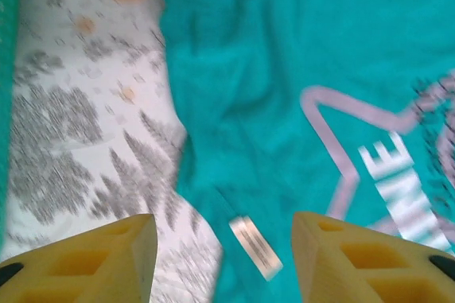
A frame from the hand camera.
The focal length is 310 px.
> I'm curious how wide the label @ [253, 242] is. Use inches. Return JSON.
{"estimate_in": 0.6}
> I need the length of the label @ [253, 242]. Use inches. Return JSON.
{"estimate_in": 2.0}
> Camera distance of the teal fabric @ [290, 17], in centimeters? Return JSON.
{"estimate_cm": 24.3}
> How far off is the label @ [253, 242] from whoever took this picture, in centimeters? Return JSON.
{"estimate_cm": 23.5}
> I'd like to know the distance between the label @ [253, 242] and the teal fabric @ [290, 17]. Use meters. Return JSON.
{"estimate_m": 0.177}
